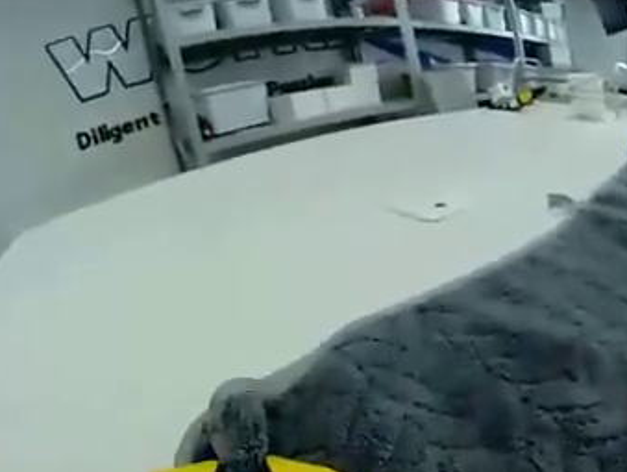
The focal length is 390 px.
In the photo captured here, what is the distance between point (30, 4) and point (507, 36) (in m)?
3.693

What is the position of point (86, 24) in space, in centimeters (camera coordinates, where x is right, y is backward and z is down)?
(-130.9, -188.7, -138.2)

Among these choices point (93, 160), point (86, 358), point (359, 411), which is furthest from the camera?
point (93, 160)

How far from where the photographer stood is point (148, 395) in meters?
0.163

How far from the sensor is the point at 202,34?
173.8cm

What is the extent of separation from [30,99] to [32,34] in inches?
17.27

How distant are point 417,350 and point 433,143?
565mm

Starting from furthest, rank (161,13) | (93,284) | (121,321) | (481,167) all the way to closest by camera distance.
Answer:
(161,13) → (481,167) → (93,284) → (121,321)

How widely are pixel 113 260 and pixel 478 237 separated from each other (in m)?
0.333

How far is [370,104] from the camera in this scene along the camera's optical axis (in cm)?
245.0

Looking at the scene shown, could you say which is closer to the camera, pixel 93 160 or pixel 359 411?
pixel 359 411

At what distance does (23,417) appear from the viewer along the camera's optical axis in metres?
0.148

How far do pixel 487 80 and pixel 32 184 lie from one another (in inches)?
137.46

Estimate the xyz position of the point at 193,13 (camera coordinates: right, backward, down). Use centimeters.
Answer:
(-57.8, -181.3, -122.6)

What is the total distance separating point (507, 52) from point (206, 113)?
356.8cm

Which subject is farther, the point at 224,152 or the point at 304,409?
the point at 224,152

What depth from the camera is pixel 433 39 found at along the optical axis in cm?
328.6

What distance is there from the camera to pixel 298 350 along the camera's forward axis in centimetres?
18.4

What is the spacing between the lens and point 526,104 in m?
1.143

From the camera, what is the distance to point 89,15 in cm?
188.5

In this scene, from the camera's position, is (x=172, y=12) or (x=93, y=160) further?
(x=93, y=160)

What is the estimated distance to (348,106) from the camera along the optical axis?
7.828 feet

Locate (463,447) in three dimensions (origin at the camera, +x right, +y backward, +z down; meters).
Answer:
(0.052, -0.108, 0.065)
